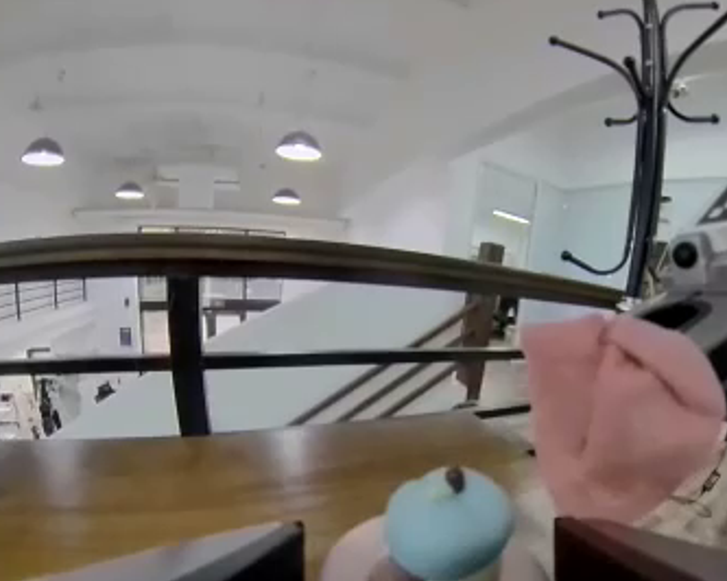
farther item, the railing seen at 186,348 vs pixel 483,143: pixel 483,143
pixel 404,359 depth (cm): 74
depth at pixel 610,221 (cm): 307
